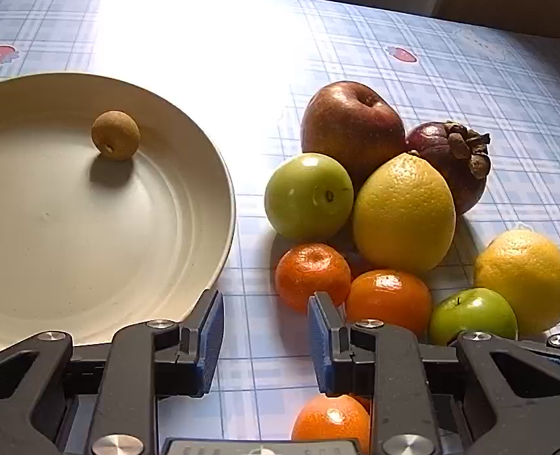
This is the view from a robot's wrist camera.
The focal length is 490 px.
distance camera the spot at pixel (x=135, y=12)

Around 15.1 in

Depth order question: does the spot at pixel (x=383, y=55) come after the spot at pixel (x=141, y=451) going away from the camera?

Yes

Less than 40 in from the camera: is that where the spot at pixel (x=293, y=22) is?

Yes

Out of the spot at pixel (x=2, y=66) and the spot at pixel (x=34, y=159), which one is the farther away?

The spot at pixel (x=2, y=66)

Please report the distance between the lens and the spot at pixel (x=358, y=119).

Around 10.5 in

The spot at pixel (x=34, y=159) from the spot at pixel (x=135, y=12), distance?

Around 7.7 in

How far are the spot at pixel (x=2, y=66) and the spot at pixel (x=358, y=119) from each other?

Around 10.1 in

